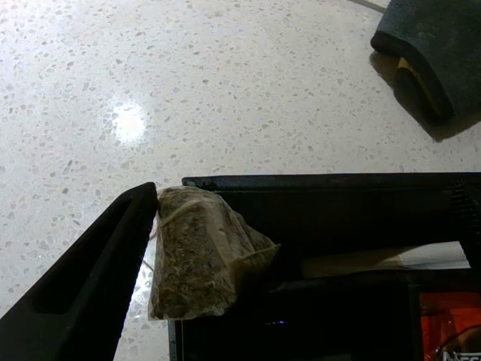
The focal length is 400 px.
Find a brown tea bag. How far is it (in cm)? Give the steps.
Position in the image: (215, 254)
Endpoints: (210, 314), (221, 197)
Apparent size = sqrt((221 - 210)^2 + (314 - 197)^2) = 118 px
True size ≈ 3.5 cm
Distance = focal length * true size / apparent size = 400 * 3.5 / 118 = 11.9 cm
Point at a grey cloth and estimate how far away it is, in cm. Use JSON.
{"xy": [470, 36], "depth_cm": 26.5}
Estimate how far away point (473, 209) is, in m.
0.109
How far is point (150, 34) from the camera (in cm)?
27.3
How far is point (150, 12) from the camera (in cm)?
28.1
